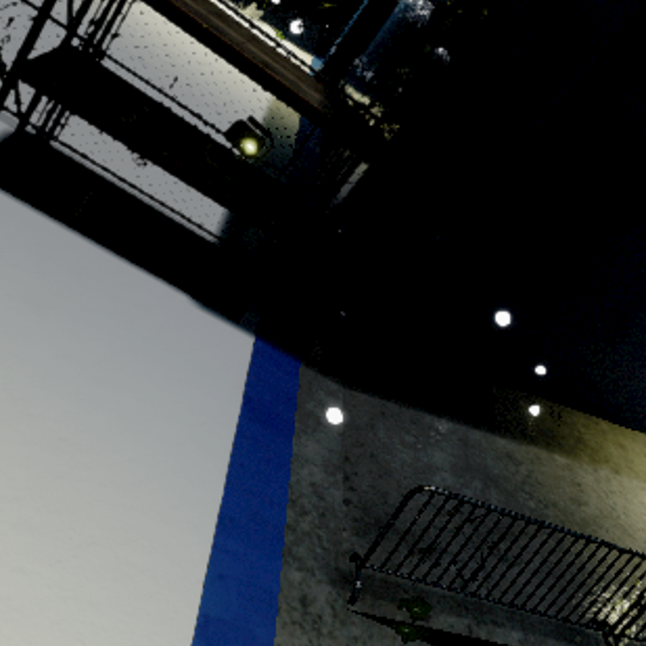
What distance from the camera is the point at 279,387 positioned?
19.8 feet

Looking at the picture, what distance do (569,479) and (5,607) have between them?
17.4 ft

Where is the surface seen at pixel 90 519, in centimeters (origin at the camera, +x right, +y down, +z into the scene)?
(-128, 110, 404)

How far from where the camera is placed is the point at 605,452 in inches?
297

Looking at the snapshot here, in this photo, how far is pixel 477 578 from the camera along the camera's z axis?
17.2 ft

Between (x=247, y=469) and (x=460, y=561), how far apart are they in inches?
73.1

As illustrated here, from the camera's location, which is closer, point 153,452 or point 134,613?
point 134,613

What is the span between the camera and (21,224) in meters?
5.67

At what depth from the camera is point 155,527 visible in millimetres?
4240

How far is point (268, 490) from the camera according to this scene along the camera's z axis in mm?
5016

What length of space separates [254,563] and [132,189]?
14.0 ft

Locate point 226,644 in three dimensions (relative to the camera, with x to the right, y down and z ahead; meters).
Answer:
(-0.51, 1.79, 3.92)

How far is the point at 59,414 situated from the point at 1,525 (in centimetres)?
87

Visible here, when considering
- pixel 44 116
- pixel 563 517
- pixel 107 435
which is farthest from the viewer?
pixel 44 116

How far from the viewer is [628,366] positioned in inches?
305

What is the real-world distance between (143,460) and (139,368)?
0.87 m

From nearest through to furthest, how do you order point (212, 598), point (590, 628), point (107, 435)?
point (212, 598)
point (107, 435)
point (590, 628)

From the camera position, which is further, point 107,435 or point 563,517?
point 563,517

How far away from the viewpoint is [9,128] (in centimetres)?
664

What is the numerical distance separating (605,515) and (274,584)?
3787 mm

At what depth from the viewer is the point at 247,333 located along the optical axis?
21.1ft

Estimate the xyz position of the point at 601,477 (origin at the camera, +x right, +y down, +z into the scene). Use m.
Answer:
(3.06, 1.69, 7.06)

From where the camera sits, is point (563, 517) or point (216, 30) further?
point (563, 517)
